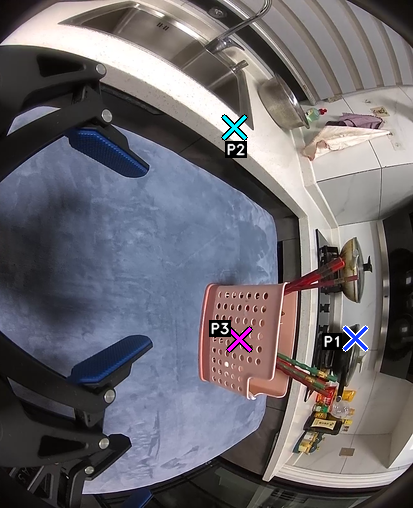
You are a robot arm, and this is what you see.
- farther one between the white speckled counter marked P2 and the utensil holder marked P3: The white speckled counter
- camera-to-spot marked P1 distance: 63.9 cm
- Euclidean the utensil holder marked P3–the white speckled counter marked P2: 42.4 cm
